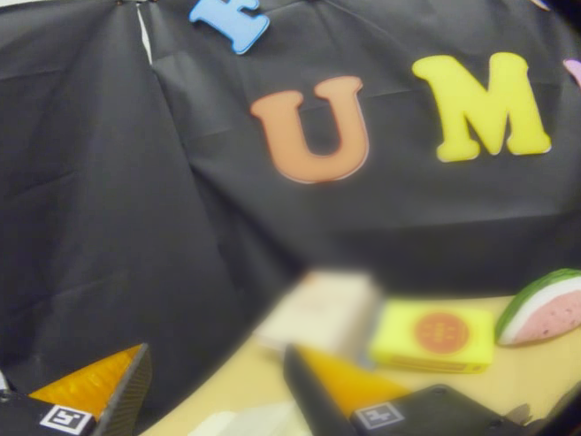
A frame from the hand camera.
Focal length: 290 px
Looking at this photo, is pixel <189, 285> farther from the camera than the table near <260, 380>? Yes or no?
Yes
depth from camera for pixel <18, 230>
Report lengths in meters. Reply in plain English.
The range from the camera to pixel <18, 230> is 0.477 meters.
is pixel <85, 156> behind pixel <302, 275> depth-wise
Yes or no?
No
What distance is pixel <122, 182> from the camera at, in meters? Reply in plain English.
Seen from the camera, pixel <122, 182> lies at a depth of 0.714 meters.
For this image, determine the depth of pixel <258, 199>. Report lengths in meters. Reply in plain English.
The camera's distance to pixel <258, 199> comes out to 0.881 meters.
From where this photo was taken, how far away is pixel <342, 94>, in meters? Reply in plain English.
Pixel <342, 94> appears at a camera distance of 0.698 meters.
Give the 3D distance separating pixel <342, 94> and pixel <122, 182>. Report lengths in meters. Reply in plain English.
The distance from pixel <342, 94> to pixel <122, 182> is 0.685 meters.
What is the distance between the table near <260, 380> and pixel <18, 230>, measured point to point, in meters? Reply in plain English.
The segment joining the table near <260, 380> and pixel <18, 230> has a length of 0.742 meters.
